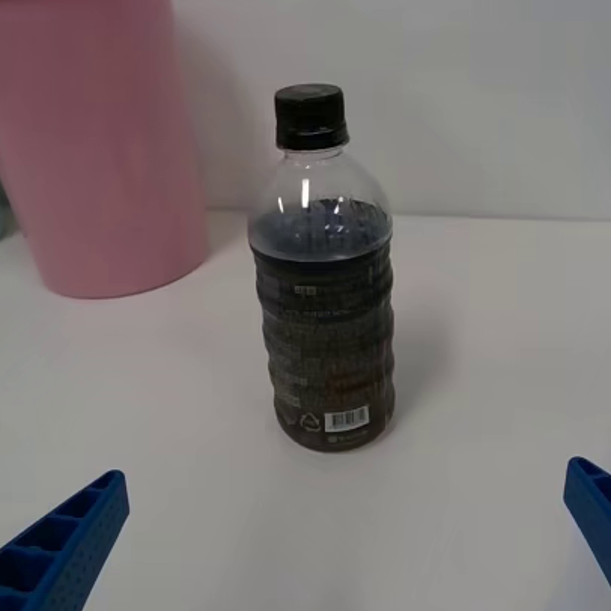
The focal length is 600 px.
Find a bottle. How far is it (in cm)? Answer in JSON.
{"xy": [324, 282], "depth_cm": 26.4}
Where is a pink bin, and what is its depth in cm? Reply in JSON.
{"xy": [101, 130], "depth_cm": 41.3}
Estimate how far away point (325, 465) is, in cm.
31.6
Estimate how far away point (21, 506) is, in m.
0.30
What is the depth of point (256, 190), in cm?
60.5
